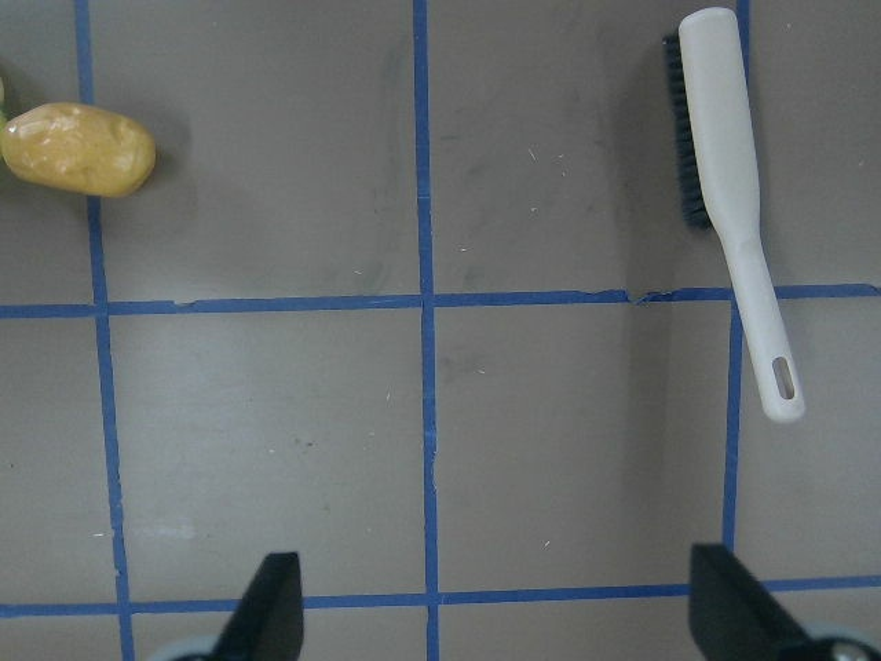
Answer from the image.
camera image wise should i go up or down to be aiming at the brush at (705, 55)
Up.
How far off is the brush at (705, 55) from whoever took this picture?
~0.419 metres.
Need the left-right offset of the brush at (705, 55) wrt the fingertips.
0.158 metres to the right.
